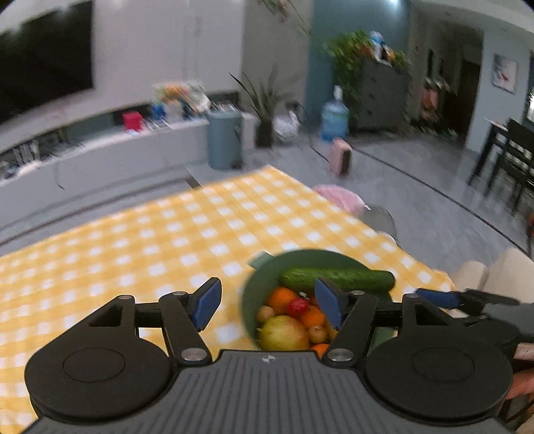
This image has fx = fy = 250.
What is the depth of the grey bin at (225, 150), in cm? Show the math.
Real span ≈ 23.9 cm
Edge pixels: (207, 140), (241, 139)
Span in pixels = √((241 - 207)² + (140 - 139)²) = 34 px
Distance = focal length × real span / span in pixels = 250 × 23.9 / 34 = 175.7 cm
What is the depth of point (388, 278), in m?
0.286
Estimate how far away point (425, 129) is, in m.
3.734
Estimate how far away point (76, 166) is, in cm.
127.5
